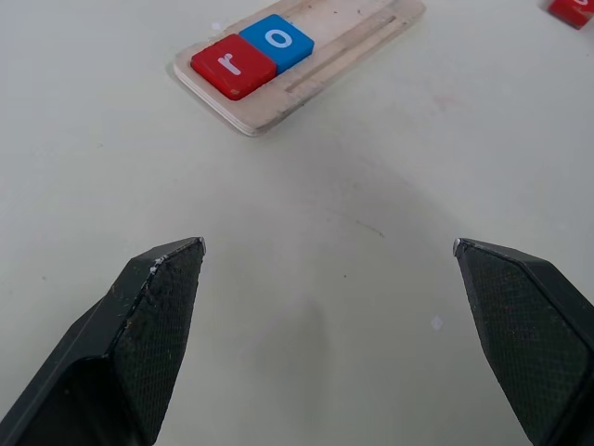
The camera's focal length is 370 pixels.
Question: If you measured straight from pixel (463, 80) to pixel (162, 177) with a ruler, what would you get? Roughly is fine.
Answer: It comes to 18 cm.

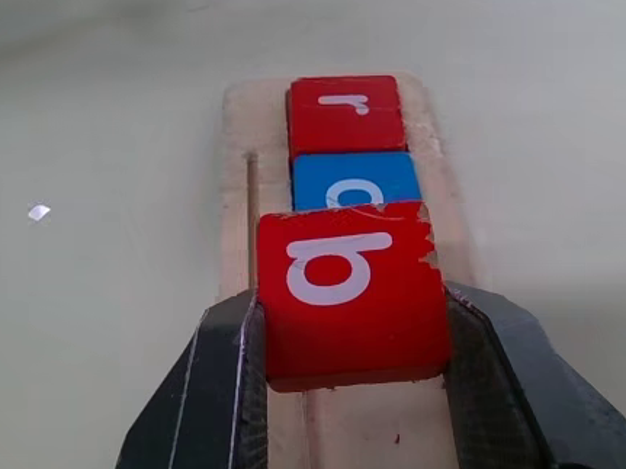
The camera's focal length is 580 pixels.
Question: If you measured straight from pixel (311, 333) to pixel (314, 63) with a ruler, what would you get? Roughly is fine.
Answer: It comes to 12 cm.

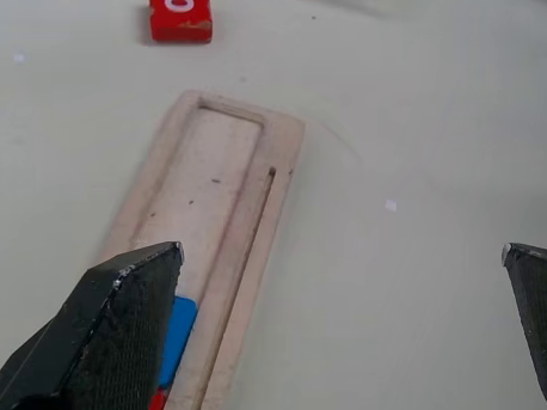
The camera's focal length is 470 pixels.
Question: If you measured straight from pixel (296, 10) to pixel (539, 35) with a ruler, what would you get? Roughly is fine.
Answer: It comes to 15 cm.

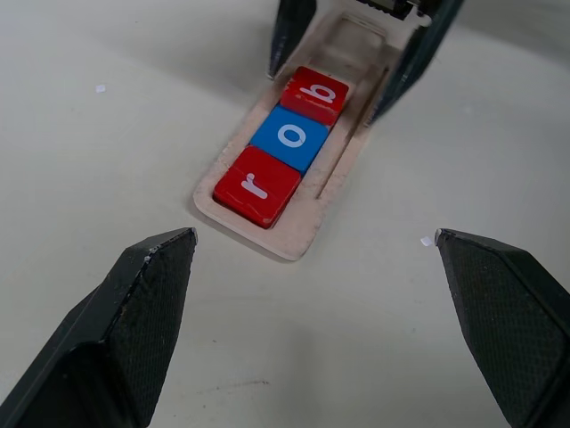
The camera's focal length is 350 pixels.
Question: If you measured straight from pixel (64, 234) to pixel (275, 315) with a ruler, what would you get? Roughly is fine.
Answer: It comes to 10 cm.

